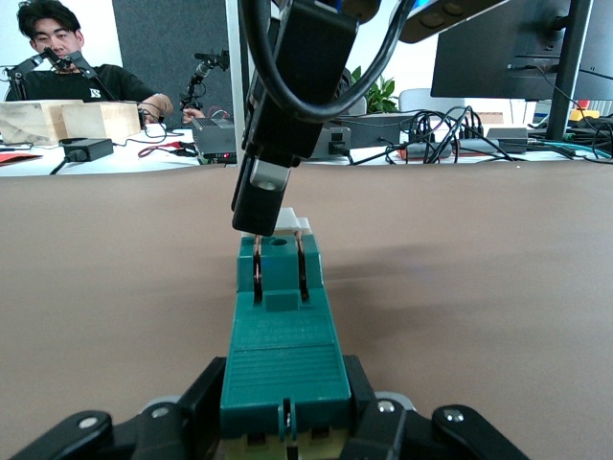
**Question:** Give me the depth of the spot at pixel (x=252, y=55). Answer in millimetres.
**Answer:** 123 millimetres

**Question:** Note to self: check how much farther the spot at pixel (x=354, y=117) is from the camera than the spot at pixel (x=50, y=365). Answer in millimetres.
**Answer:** 618 millimetres

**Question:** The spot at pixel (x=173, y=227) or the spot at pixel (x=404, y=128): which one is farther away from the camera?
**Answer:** The spot at pixel (x=404, y=128)

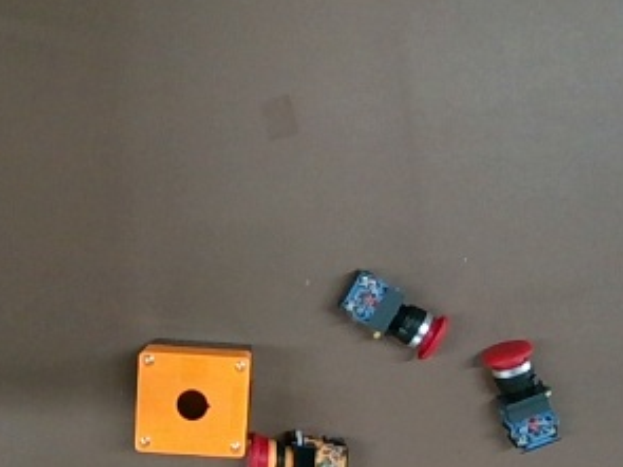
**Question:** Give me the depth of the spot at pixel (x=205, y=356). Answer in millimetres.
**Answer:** 562 millimetres

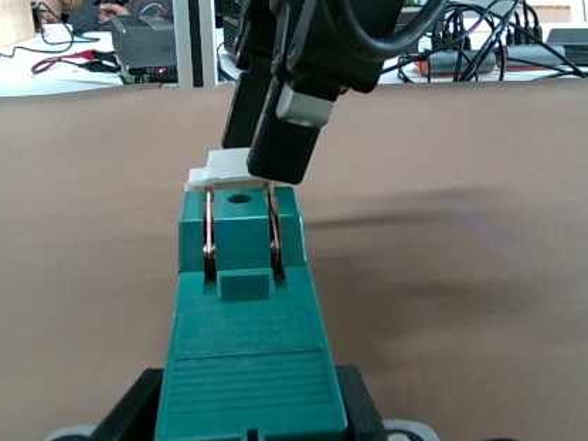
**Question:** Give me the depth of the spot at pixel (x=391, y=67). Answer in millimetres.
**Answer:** 668 millimetres

